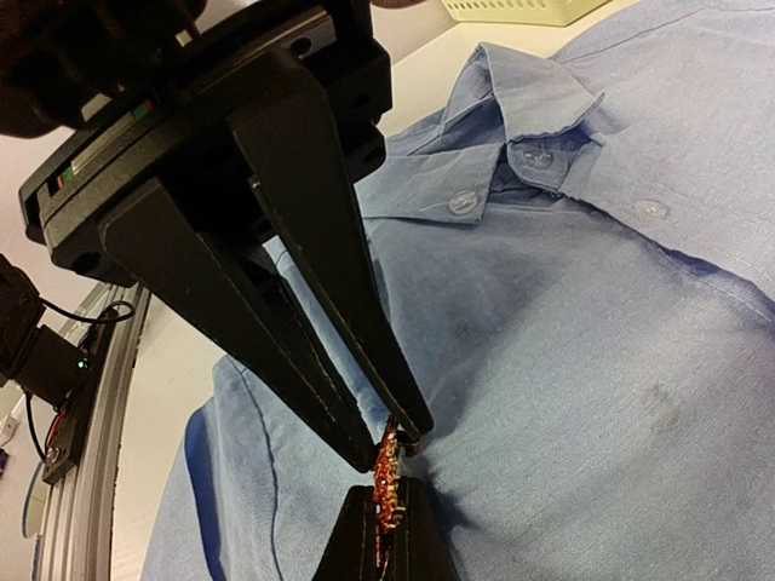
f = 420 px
Does the shirt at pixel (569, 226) lie left or right of the jaws? Answer in a sentence.
With respect to the fingers, the shirt is located on the right.
What's the approach distance from the fingertips to the shirt? Answer in a sentence.
To be level with the shirt, the gripper must still advance 7.2 cm.
What up/down adjustment of the end effector, in its own frame, centers it on the shirt? Answer in a sentence.
In the gripper frame, the vertical correction needed to align with the shirt is 4.8 cm up.
